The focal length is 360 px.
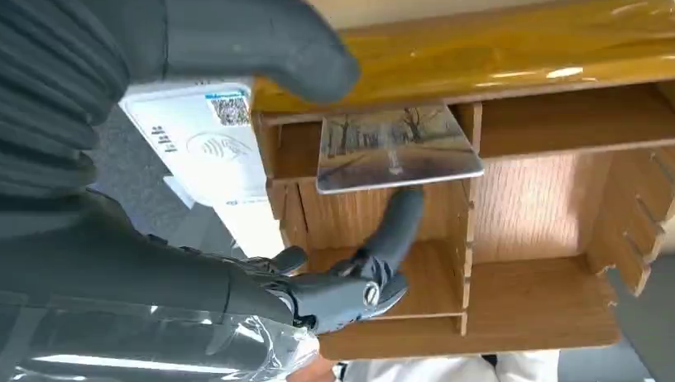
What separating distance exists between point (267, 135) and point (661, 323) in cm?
44.3

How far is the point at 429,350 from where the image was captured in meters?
0.234

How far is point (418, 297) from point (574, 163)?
12.4 centimetres

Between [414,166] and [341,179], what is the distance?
0.080 feet

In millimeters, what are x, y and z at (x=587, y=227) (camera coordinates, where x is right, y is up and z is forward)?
(170, -25, 240)

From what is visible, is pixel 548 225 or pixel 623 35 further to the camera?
pixel 548 225

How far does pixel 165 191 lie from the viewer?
1578mm

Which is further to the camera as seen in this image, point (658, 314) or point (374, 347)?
point (658, 314)

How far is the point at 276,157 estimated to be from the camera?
0.179 meters

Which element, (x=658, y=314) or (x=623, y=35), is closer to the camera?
(x=623, y=35)

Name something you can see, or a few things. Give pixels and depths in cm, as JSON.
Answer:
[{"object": "white sensor", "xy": [203, 144], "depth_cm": 22.6}, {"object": "brown wooden divided box", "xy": [532, 206], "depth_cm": 23.1}, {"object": "card", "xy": [395, 149], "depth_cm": 12.8}]

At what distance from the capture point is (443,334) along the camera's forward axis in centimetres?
23.8

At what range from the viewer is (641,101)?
0.172 m

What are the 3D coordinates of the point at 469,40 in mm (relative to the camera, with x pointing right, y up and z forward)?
(59, 68, 159)

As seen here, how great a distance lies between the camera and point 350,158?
0.419 ft

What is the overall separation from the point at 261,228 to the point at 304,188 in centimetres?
16.3

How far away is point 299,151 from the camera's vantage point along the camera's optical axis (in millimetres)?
182

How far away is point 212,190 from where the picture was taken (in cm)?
26.5
